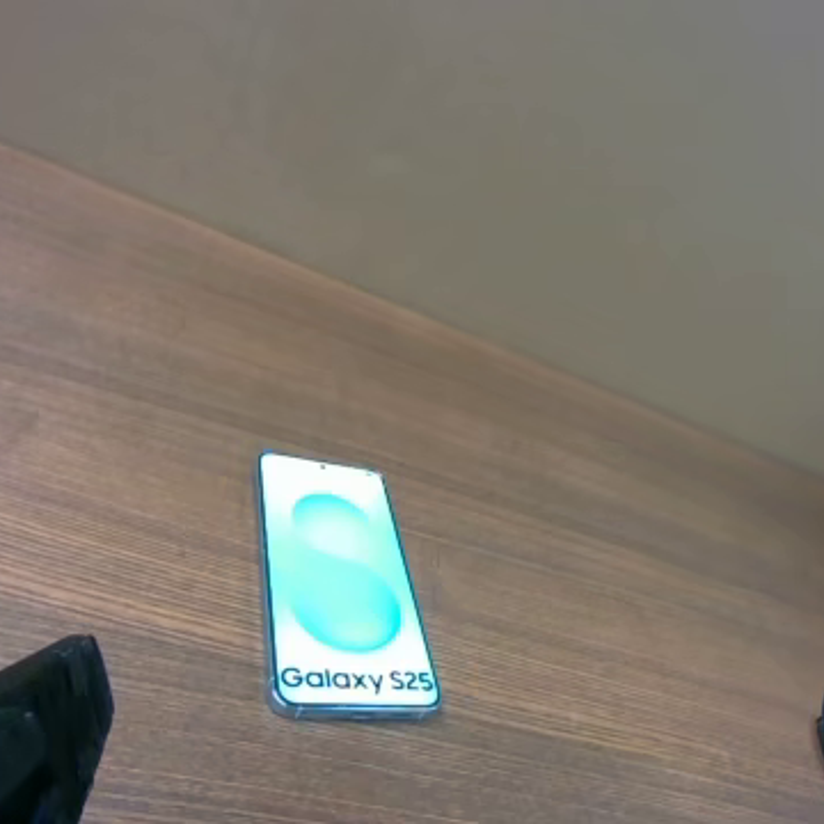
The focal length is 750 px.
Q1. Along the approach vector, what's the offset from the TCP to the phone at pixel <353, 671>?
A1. 15.0cm

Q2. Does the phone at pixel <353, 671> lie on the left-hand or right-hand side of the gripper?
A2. Left

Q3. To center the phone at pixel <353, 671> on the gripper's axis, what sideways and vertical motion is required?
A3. Left: 5.0cm; down: 15.1cm

